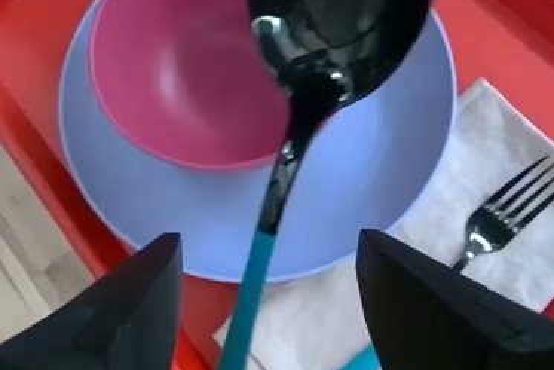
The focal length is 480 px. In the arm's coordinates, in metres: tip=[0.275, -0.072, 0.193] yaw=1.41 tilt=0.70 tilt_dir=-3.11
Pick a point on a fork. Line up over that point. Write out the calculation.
Fork: pixel (504, 208)
Going straight down, the gripper lands at: (292, 301)
Error right in the image: about 0.132 m
Error up in the image: about 0.054 m
Image right, in the arm's axes = (cos(yaw), sin(yaw)) = (cos(1.41), sin(1.41)) = (0.160, 0.987)
Image up, in the arm's axes = (-sin(yaw), cos(yaw)) = (-0.987, 0.160)
Move = error right * image right + error up * image up = 0.132 * (0.160, 0.987) + 0.054 * (-0.987, 0.160) = (-0.032, 0.139) m
Goal = tip + move = (0.275, -0.072) + (-0.032, 0.139) = (0.243, 0.067) m
Distance to move = sqrt((-0.032)^2 + 0.139^2) = 0.143 m
Already lined up (within 0.02 m)? 0.143 >= 0.02, so no
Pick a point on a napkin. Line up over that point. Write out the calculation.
Napkin: pixel (415, 228)
Going straight down, the gripper lands at: (292, 301)
Error right in the image: about 0.079 m
Error up in the image: about 0.044 m
Image right, in the arm's axes = (cos(yaw), sin(yaw)) = (cos(1.41), sin(1.41)) = (0.160, 0.987)
Image up, in the arm's axes = (-sin(yaw), cos(yaw)) = (-0.987, 0.160)
Move = error right * image right + error up * image up = 0.079 * (0.160, 0.987) + 0.044 * (-0.987, 0.160) = (-0.031, 0.085) m
Goal = tip + move = (0.275, -0.072) + (-0.031, 0.085) = (0.244, 0.013) m
Distance to move = sqrt((-0.031)^2 + 0.085^2) = 0.090 m
Already lined up (within 0.02 m)? 0.090 >= 0.02, so no
